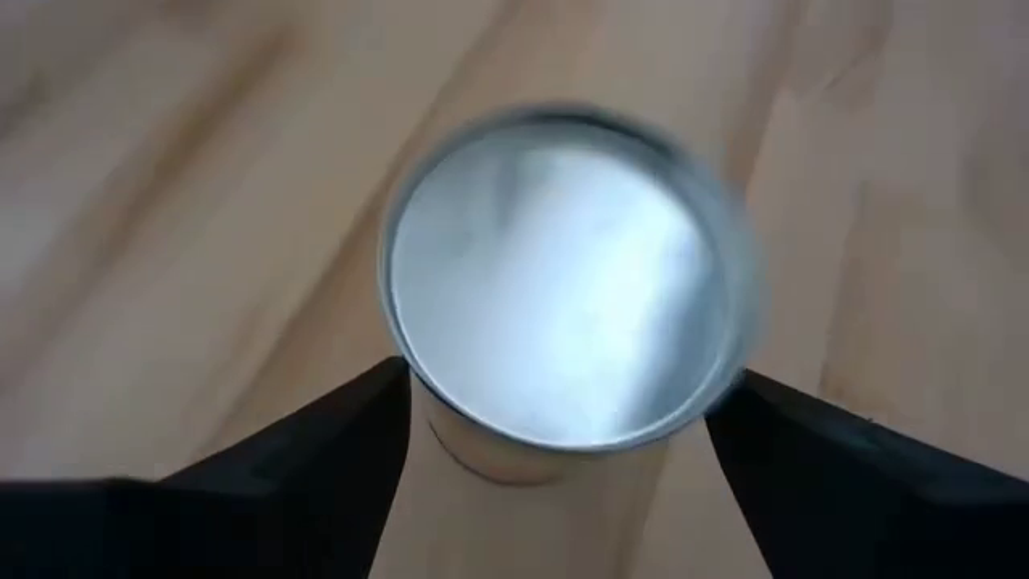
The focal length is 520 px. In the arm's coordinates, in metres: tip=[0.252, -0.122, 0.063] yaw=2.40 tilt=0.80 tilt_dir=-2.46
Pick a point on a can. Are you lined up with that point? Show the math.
Can: pixel (561, 282)
Going straight down, the gripper lands at: (565, 385)
Offset right in the image ≈ -0.006 m
Offset up in the image ≈ 0.012 m
Image right, in the arm's axes = (cos(yaw), sin(yaw)) = (cos(2.40), sin(2.40)) = (-0.737, 0.675)
Image up, in the arm's axes = (-sin(yaw), cos(yaw)) = (-0.675, -0.737)
Move = offset right × image right + offset up × image up = -0.006 × (-0.737, 0.675) + 0.012 × (-0.675, -0.737) = (-0.004, -0.013) m
Target = tip + move = (0.252, -0.122) + (-0.004, -0.013) = (0.248, -0.135) m
Length of the move = √((-0.004)² + (-0.013)²) = 0.014 m
Lined up (within 0.02 m)? 0.014 < 0.02, so yes
